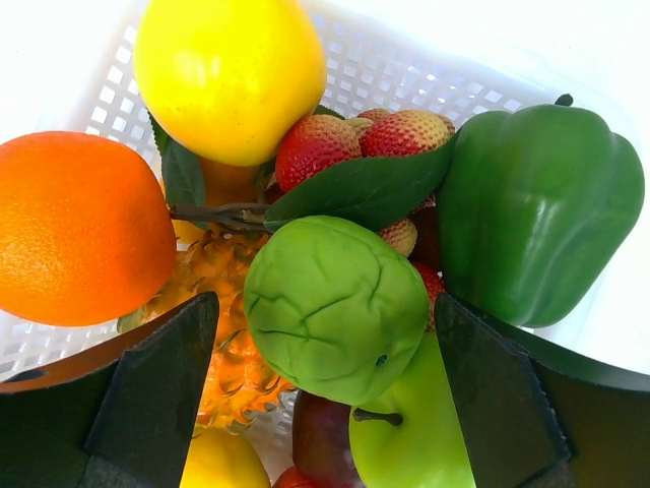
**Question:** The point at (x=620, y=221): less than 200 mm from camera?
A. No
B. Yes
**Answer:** B

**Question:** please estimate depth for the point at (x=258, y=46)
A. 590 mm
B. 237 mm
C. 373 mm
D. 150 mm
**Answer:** D

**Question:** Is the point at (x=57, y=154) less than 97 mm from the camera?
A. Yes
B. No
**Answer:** B

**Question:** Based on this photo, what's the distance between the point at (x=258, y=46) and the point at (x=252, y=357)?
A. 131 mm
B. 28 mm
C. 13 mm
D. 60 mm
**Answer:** A

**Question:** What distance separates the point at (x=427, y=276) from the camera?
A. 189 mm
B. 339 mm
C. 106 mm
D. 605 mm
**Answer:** A

